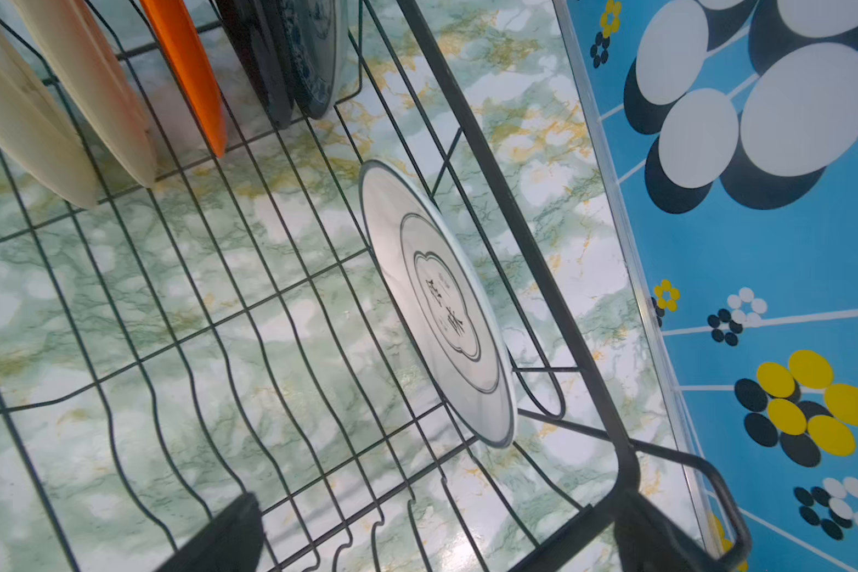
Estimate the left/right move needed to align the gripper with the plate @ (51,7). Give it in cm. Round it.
It comes to 18 centimeters to the left.
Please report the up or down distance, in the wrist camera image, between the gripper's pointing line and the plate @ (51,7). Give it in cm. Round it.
You need 13 centimeters up.
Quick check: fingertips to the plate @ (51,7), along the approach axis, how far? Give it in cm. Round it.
15 centimeters more.
